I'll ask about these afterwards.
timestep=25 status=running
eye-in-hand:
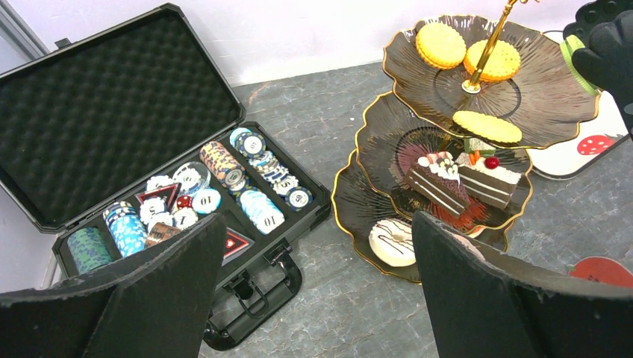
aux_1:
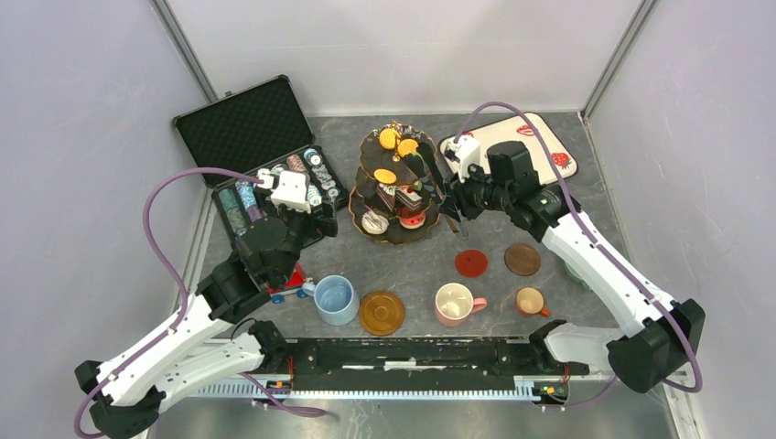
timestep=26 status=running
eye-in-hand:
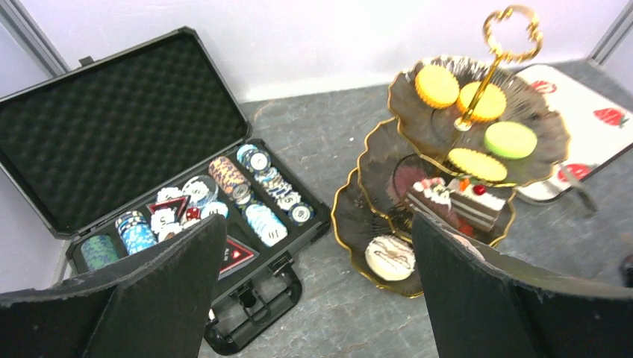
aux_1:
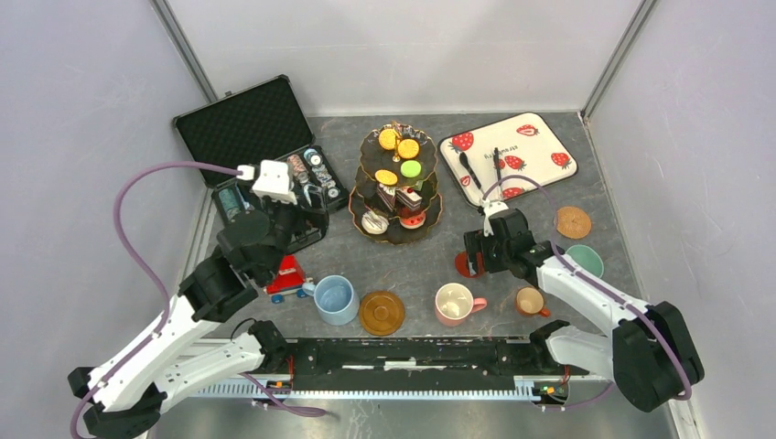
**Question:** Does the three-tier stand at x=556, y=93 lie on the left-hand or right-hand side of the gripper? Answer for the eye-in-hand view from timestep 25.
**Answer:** right

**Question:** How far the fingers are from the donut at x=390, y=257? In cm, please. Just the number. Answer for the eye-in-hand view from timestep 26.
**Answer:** 31.9

